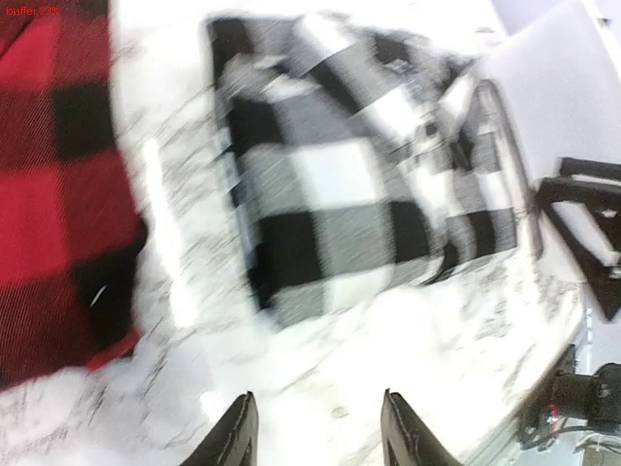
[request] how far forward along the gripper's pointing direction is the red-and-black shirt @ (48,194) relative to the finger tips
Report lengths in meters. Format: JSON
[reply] {"answer_m": 0.024}
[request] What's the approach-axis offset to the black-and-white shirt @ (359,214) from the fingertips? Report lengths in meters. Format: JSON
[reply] {"answer_m": 0.095}
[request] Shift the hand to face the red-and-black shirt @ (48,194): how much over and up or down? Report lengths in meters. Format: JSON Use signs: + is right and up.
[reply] {"right_m": -0.095, "up_m": 0.065}
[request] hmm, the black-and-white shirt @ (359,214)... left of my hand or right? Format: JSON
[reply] {"answer": "right"}
